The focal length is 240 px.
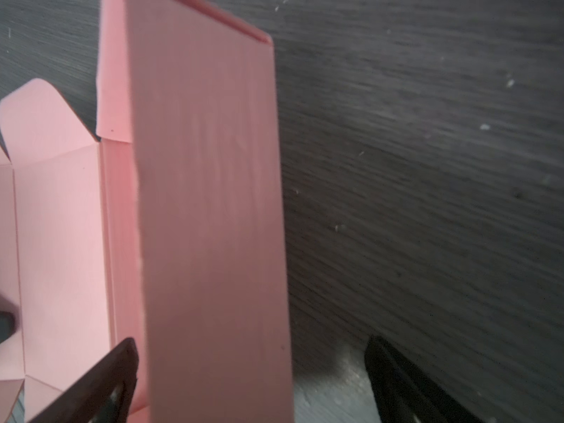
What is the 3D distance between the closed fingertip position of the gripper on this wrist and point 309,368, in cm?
3.9

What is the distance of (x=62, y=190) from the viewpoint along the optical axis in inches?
5.56

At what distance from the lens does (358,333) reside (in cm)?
10.8

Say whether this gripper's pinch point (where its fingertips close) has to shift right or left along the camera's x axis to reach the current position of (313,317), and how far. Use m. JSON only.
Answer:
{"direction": "right", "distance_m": 0.027}

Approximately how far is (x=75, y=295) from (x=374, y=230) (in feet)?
0.600

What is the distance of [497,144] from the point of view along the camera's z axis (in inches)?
3.59

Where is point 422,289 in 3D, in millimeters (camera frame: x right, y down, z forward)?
(53, 29, 99)

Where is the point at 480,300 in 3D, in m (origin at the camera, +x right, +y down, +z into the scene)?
(0.070, 0.030, 0.093)

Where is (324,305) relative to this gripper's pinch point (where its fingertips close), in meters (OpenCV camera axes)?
(0.032, -0.011, 0.020)

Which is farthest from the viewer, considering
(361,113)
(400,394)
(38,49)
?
(38,49)

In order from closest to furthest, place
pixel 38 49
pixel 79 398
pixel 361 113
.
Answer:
pixel 79 398 < pixel 361 113 < pixel 38 49

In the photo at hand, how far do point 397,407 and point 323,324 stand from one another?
0.121 feet

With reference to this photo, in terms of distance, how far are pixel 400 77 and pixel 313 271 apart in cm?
8.4

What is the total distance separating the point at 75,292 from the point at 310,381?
15.3 centimetres

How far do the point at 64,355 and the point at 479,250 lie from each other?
0.236 meters

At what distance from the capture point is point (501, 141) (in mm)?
91

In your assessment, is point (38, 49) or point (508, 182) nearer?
point (508, 182)

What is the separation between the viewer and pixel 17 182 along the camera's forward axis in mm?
154

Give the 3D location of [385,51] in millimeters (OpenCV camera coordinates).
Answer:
(41, -61, 102)

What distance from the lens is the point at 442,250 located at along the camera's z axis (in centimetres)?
9.7

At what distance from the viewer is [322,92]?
111mm

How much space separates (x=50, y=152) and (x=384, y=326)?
0.221 metres

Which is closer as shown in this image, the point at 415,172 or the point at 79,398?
the point at 79,398

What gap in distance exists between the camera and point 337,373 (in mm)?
111

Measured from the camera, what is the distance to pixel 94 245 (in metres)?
0.134

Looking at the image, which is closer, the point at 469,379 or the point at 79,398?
the point at 79,398

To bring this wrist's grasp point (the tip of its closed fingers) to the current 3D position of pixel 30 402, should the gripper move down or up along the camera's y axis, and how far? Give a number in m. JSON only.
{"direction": "down", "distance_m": 0.081}
